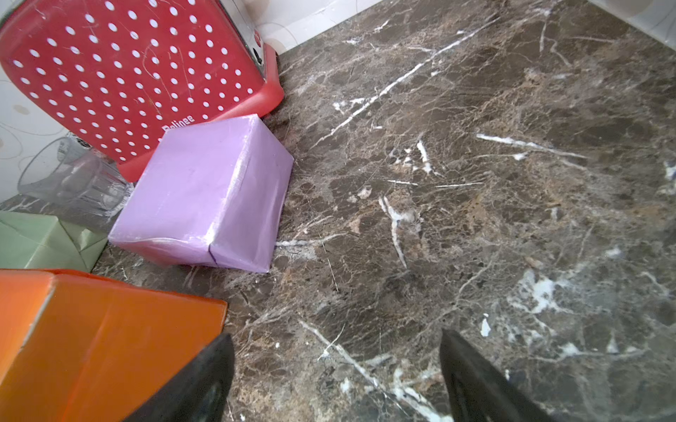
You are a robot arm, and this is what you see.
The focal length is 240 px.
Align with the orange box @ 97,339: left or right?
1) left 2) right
1
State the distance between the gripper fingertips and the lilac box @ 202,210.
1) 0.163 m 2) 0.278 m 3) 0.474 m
1
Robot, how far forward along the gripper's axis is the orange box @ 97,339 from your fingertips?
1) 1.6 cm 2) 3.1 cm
2
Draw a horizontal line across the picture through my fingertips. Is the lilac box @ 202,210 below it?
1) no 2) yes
1
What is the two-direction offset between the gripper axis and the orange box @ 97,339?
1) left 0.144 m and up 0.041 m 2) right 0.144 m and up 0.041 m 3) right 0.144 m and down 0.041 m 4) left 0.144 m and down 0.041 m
4
